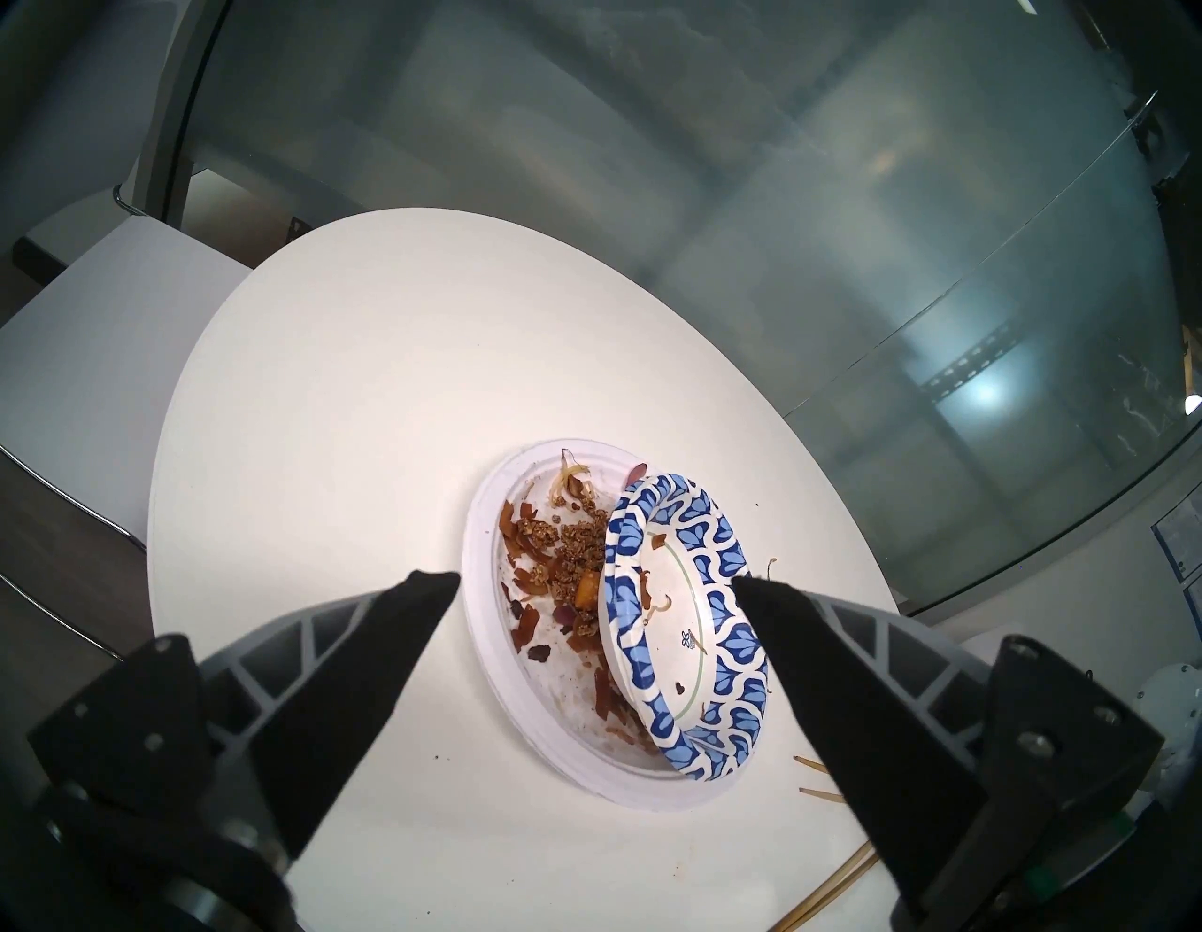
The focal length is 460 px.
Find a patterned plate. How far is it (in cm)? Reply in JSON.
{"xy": [683, 623], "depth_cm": 32.7}
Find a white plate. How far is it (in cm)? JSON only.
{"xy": [480, 585], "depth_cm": 23.7}
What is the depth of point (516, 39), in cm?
60.4
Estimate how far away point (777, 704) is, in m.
0.364
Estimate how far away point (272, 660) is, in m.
0.067
